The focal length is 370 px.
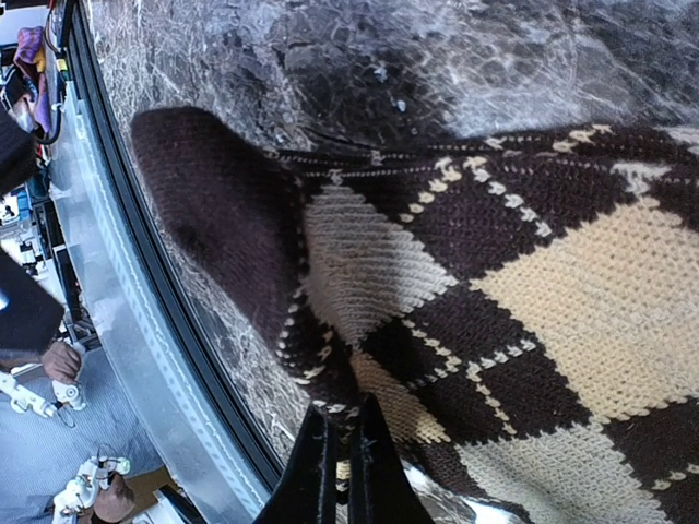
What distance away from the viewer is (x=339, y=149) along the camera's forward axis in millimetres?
85

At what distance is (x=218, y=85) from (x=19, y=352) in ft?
0.32

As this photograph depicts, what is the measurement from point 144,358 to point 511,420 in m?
0.32

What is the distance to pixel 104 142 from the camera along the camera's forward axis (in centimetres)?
21.7

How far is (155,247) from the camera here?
7.62 inches

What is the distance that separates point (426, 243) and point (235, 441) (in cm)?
19.9

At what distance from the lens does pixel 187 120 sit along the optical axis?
52mm

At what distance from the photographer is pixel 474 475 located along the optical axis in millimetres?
81

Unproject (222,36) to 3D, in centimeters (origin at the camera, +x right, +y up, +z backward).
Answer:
(-3.7, 7.2, -10.1)

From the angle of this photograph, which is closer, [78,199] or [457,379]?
[457,379]

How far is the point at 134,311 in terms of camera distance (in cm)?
26.7

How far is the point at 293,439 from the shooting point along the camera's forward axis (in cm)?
15.2

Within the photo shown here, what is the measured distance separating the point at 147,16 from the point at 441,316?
0.578 feet

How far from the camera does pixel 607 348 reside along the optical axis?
4.9 centimetres

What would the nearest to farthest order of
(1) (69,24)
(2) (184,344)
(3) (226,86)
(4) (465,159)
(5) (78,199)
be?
(4) (465,159), (3) (226,86), (2) (184,344), (1) (69,24), (5) (78,199)

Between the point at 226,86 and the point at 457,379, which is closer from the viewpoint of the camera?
the point at 457,379

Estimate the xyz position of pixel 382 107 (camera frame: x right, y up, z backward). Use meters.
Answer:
(0.009, 0.033, -0.073)

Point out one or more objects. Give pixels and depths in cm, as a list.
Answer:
- argyle sock [492,284]: 6.1 cm
